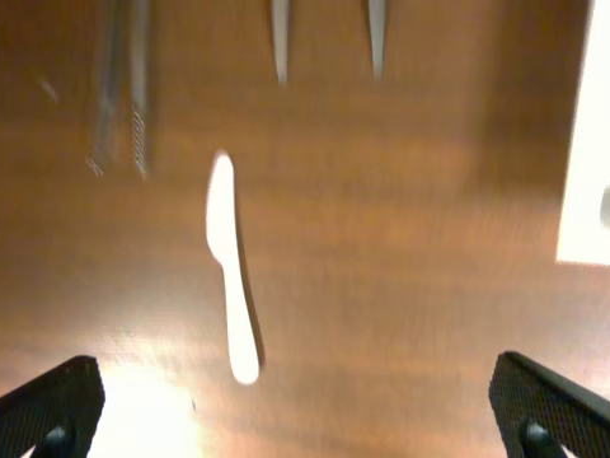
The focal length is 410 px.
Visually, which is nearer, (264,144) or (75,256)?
(264,144)

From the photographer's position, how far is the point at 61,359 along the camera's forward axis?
35.6 centimetres

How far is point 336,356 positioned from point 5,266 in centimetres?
29.4

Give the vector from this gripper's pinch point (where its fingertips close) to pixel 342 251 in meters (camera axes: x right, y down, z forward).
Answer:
(0.030, -0.017, 0.212)

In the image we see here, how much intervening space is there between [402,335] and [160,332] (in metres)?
0.19

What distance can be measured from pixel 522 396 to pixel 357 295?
0.23 metres

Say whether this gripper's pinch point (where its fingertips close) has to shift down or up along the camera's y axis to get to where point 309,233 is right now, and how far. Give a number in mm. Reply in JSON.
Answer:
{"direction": "up", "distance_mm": 31}

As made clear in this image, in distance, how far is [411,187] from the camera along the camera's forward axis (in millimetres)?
294

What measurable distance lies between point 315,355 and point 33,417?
264 millimetres

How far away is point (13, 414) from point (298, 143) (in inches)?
10.06

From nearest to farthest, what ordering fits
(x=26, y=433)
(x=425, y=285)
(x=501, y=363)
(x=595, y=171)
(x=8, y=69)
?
(x=26, y=433), (x=501, y=363), (x=595, y=171), (x=425, y=285), (x=8, y=69)

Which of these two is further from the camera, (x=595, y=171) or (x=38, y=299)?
(x=38, y=299)

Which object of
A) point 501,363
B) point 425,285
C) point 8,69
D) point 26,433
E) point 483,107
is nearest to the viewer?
point 26,433

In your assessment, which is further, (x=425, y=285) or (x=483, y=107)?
(x=425, y=285)

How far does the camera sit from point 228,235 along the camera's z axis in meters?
0.32

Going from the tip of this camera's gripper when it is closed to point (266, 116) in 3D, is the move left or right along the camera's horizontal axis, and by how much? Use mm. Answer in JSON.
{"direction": "left", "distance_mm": 26}

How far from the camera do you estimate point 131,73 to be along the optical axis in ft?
1.02

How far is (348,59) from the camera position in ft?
0.94

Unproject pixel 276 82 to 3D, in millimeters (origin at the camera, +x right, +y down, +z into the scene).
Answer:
(-21, -106, 297)

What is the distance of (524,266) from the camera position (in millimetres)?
289

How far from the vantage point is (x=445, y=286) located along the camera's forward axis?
0.982 ft

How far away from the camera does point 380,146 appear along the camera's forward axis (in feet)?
0.96

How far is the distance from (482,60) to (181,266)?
0.27 m

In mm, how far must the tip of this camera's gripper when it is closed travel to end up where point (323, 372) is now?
240

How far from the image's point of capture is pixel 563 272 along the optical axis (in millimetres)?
286

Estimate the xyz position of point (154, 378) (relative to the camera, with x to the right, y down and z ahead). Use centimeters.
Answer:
(-12.7, 12.6, 34.4)

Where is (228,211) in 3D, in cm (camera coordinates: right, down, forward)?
(-5.9, -1.3, 31.5)
